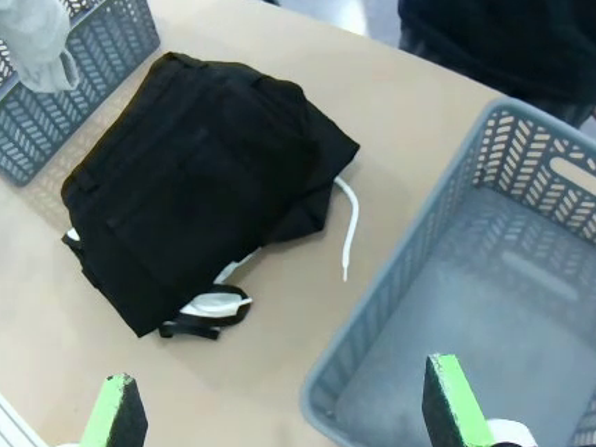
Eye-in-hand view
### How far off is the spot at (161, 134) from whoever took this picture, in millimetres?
Approx. 465 millimetres.

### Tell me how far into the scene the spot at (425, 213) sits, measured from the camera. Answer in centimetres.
Approx. 35.1 centimetres.

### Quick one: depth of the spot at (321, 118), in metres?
Approx. 0.474 metres.

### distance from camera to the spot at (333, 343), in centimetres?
Approx. 31.5 centimetres.

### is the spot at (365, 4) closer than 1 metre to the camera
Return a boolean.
False

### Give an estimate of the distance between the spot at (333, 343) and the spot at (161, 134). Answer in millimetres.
Approx. 269 millimetres.

